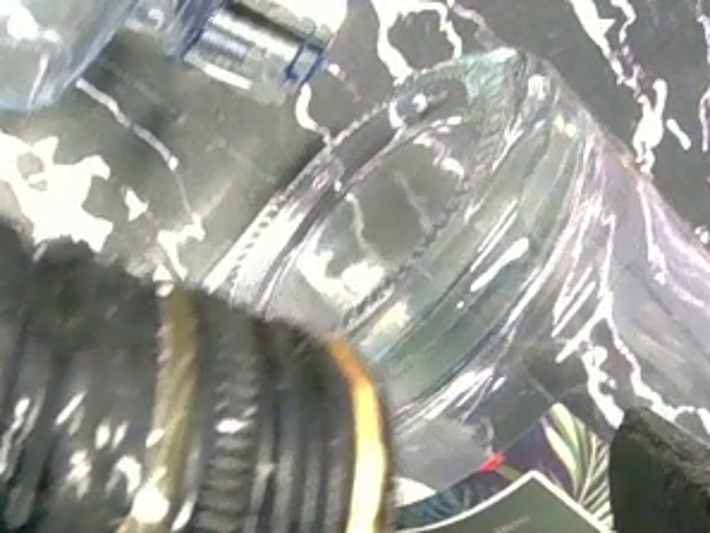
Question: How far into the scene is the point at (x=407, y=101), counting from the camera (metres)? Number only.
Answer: 0.243

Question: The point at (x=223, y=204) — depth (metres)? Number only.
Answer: 0.237

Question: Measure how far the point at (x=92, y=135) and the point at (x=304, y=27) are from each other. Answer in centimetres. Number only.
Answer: 6.8

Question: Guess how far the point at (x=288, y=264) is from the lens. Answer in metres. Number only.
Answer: 0.228

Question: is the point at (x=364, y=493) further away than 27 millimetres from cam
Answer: yep

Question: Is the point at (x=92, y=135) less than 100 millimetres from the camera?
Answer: nope

